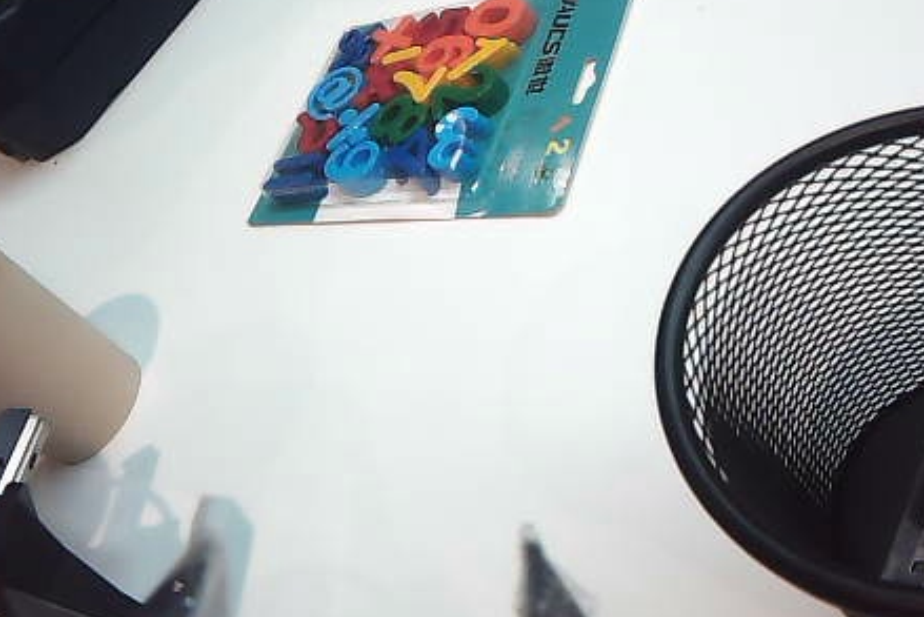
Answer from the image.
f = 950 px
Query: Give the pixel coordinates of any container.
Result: (760, 316)
